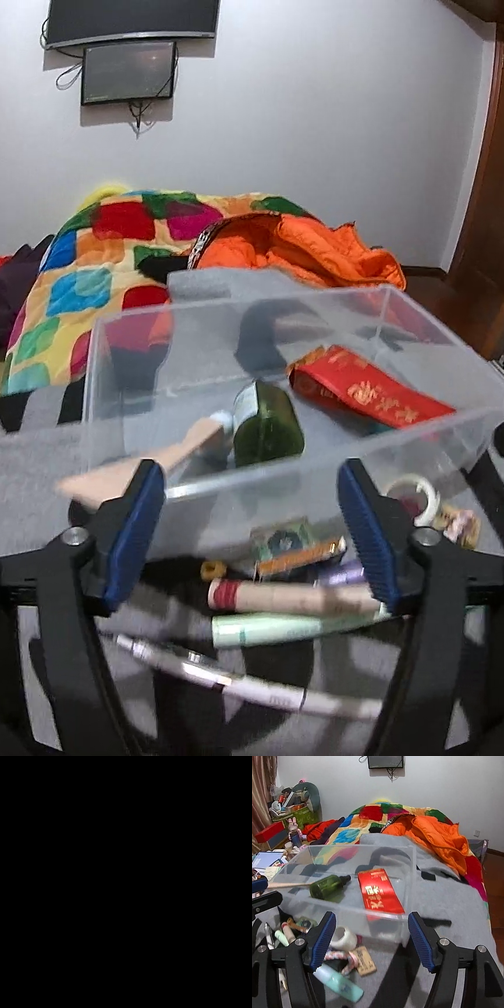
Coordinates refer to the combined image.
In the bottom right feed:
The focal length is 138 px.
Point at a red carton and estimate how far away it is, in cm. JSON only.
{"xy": [379, 892], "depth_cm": 23.7}
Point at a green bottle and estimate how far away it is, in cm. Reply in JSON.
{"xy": [328, 886], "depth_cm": 24.2}
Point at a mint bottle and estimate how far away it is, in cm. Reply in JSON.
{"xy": [340, 983], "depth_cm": 13.0}
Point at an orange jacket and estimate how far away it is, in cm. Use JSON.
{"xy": [440, 837], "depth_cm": 44.7}
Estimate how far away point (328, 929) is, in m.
0.09
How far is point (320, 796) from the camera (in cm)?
161.2
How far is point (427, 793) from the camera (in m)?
1.32
